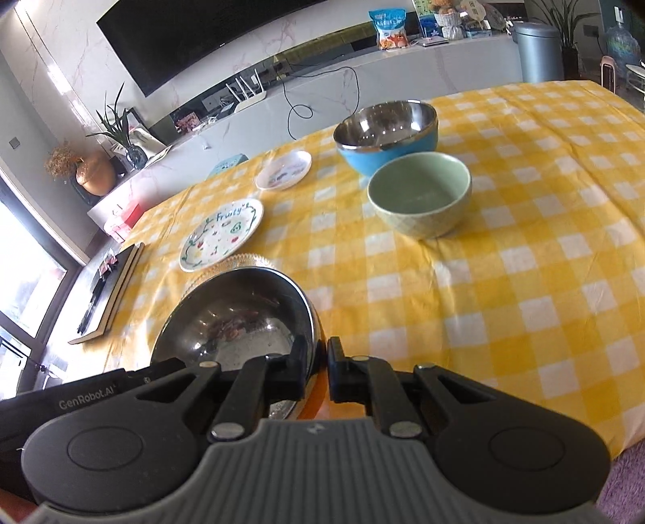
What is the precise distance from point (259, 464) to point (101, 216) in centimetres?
256.8

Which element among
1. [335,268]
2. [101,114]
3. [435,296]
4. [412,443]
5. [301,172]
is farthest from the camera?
[101,114]

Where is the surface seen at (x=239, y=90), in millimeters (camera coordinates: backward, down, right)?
(-1476, -1039, -451)

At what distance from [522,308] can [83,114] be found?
2546mm

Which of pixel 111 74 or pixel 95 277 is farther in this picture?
pixel 111 74

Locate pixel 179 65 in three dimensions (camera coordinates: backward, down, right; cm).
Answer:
(-128.1, -116.2, -77.7)

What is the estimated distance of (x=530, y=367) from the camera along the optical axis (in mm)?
164

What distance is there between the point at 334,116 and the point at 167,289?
1.34 m

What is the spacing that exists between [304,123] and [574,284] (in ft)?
4.97

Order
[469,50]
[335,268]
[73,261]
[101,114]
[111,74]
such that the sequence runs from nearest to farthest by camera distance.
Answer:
[335,268], [469,50], [111,74], [101,114], [73,261]

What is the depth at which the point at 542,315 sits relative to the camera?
18.1 cm

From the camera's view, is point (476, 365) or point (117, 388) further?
point (476, 365)

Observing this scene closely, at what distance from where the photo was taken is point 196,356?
0.597 feet

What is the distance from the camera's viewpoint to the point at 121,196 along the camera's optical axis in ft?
5.86

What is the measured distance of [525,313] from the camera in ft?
0.62

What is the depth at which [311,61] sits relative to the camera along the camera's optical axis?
4.602 ft

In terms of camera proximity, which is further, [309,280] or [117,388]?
[309,280]

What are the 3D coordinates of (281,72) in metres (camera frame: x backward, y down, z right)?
(-1.429, -1.117, -0.201)

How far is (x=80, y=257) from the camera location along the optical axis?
1960 mm

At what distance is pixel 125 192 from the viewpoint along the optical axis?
1.76m

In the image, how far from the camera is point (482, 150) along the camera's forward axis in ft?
1.06

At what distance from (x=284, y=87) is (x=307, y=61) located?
0.856 ft

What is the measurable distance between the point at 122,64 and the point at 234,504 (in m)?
2.19
